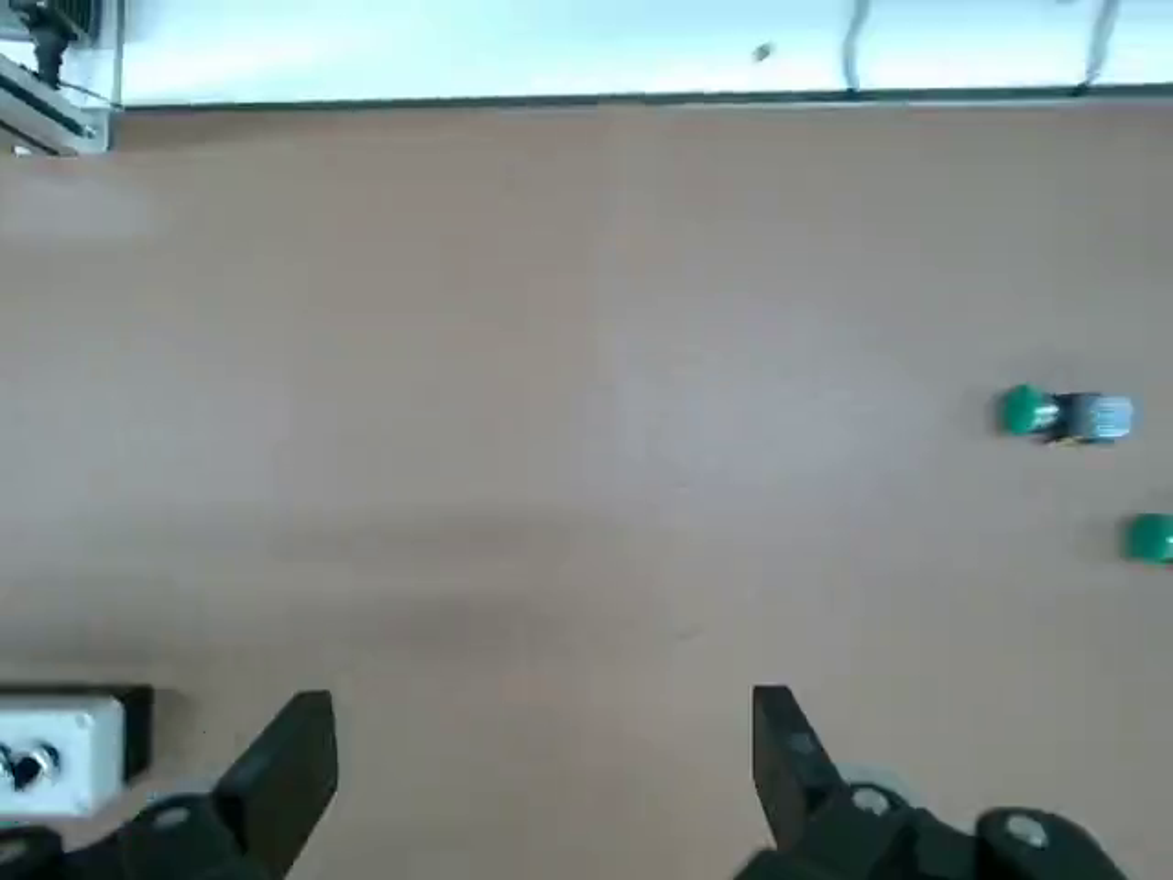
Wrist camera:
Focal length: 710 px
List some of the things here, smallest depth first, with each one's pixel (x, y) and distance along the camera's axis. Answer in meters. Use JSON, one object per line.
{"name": "white box with black base", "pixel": [68, 750], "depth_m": 0.530}
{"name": "small bottle with green cap", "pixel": [1025, 409], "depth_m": 0.561}

